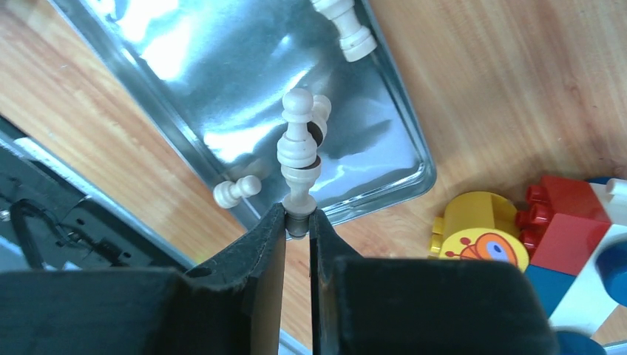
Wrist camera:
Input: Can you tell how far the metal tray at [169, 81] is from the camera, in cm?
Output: 16.5 cm
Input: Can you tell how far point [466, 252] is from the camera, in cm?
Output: 15.8 cm
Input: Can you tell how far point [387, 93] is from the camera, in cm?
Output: 15.2 cm
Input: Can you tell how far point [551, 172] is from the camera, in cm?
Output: 16.3 cm
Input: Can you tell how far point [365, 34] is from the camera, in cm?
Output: 12.8 cm
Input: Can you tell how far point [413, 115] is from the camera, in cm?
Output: 14.9 cm
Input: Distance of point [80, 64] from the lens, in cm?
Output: 16.9 cm
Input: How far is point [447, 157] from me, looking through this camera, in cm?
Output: 16.8 cm
